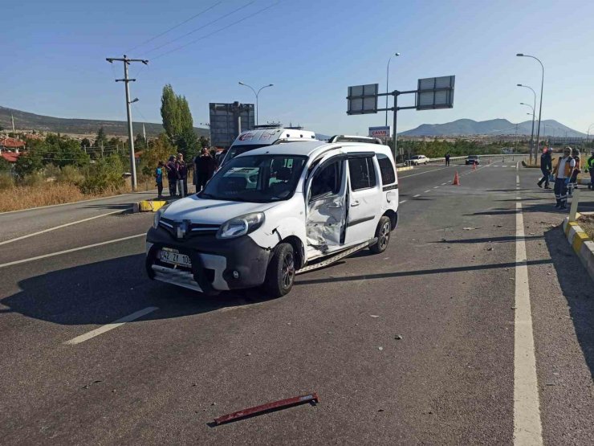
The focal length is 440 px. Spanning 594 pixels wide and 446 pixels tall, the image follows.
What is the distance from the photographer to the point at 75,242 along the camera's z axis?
932 cm

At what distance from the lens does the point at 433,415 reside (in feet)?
9.96

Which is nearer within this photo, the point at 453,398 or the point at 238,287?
the point at 453,398

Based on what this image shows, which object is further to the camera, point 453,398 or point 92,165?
point 92,165

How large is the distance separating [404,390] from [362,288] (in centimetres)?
257

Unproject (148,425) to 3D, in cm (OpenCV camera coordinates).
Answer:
(-99, 135, 292)

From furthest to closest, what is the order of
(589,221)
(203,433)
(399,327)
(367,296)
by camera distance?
(589,221) → (367,296) → (399,327) → (203,433)

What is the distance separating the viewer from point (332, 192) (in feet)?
20.7

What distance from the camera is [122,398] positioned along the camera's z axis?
326 centimetres

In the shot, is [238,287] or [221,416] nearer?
[221,416]

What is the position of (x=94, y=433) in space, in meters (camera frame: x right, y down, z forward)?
(-1.31, 1.36, 2.84)

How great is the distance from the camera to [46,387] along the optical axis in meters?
3.39

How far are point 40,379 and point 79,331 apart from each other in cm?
94

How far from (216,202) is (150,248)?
3.25 feet

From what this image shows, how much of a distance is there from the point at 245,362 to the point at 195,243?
65.3 inches

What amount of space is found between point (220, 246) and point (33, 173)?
3166 centimetres

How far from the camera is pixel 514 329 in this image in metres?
4.50

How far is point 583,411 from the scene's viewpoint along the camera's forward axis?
3.05m

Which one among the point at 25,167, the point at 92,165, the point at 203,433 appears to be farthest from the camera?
the point at 25,167

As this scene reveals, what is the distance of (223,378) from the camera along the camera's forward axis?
3.53 meters

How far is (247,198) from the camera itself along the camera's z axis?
5734mm

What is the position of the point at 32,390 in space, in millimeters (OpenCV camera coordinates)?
(-2020, 1281, 3348)

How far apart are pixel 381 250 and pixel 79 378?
5544 millimetres
